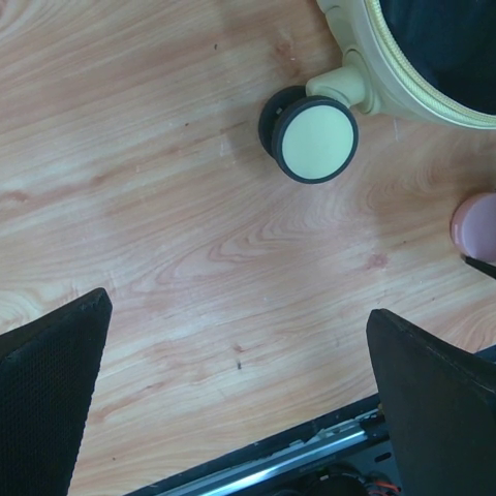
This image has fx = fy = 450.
Reading the objects left to right like words in a sentence, does the wheel come after or before the pink round disc? Return JSON.
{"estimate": "before"}

Is 'go left' good advice for getting the gripper to the wheel, judging by the camera view? Return JSON.
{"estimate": "no"}

If you covered the right half of this photo with your hand, would most of the pink round disc still be visible? Return JSON.
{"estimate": "no"}

A caption banner slides in from one edge of the photo. From which edge, top or bottom, must it come to cover the pink round disc before the wheel? Return JSON.
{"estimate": "bottom"}

